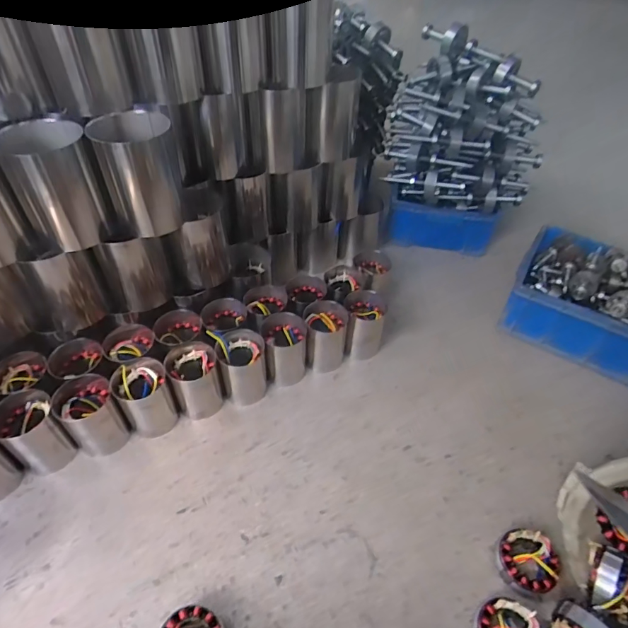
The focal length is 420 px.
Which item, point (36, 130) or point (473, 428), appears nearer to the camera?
point (36, 130)

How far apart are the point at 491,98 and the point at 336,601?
106.2 cm

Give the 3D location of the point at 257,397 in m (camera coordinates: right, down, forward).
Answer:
(-0.113, 0.167, 0.845)

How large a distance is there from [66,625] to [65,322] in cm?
46.6

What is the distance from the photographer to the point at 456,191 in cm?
104.1

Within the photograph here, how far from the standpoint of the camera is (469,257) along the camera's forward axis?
1.161m

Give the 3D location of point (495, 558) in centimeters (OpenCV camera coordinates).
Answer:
(27.6, 37.2, 64.2)

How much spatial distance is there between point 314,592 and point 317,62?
874 millimetres

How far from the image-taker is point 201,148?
31.76 inches

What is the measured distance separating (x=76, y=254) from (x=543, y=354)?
92.7cm

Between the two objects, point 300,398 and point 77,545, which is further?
point 300,398

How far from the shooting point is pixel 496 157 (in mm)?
978

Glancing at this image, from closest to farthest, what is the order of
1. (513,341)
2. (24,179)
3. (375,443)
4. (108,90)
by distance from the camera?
1. (24,179)
2. (108,90)
3. (375,443)
4. (513,341)

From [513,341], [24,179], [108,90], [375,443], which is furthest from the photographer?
[513,341]

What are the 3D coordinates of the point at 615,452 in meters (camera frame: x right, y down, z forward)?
(0.543, 0.250, 0.759)

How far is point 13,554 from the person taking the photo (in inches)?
25.31

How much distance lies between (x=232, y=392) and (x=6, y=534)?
1.351 ft

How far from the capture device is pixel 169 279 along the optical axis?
2.675 ft

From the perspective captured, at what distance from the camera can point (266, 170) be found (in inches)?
34.56

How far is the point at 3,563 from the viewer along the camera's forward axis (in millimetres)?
634

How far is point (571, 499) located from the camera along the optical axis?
57.6cm

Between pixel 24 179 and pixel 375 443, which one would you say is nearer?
pixel 24 179

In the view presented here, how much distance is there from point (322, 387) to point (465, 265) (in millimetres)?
561
